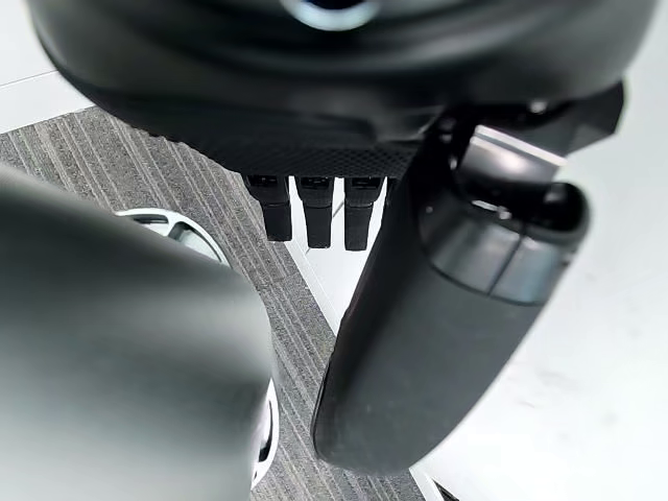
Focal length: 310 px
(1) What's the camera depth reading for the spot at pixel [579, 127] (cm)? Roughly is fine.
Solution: 4 cm
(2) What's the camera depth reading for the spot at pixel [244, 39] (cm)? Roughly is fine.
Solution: 4 cm
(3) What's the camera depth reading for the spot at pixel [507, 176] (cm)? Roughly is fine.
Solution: 4 cm
